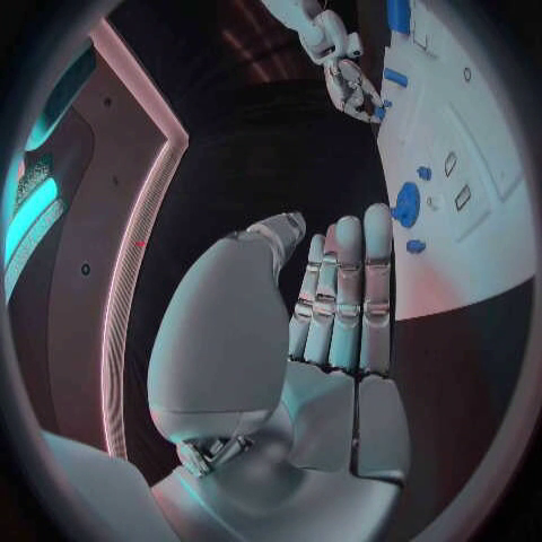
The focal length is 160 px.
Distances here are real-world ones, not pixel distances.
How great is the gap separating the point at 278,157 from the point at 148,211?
1170 millimetres

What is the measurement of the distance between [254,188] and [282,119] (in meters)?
0.548

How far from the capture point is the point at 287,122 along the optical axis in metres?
0.892

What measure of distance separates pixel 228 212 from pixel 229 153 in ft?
1.505

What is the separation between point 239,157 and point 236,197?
29.1cm

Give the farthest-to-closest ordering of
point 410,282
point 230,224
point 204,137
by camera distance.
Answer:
1. point 204,137
2. point 230,224
3. point 410,282

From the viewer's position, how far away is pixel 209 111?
1.143 metres

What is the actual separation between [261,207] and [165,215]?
0.904 m

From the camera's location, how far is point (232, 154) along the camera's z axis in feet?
3.201

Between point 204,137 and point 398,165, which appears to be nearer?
point 398,165

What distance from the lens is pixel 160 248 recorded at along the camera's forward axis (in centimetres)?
98.5

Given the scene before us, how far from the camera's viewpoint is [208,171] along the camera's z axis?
101.0 cm

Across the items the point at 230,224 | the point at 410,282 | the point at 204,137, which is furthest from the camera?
the point at 204,137

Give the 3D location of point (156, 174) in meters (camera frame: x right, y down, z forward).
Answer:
(-1.129, -0.740, 1.077)

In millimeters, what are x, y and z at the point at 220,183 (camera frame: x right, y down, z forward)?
(-367, -478, 932)

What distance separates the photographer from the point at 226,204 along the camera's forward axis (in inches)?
34.30

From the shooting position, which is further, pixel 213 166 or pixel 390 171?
pixel 213 166

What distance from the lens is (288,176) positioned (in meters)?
0.789

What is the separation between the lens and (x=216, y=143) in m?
1.075

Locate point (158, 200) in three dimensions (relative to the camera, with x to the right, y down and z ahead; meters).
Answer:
(-1.074, -0.526, 1.108)

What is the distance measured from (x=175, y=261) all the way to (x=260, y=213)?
2.085 feet

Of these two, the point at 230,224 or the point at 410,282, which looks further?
the point at 230,224

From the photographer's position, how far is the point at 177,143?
121.5 centimetres
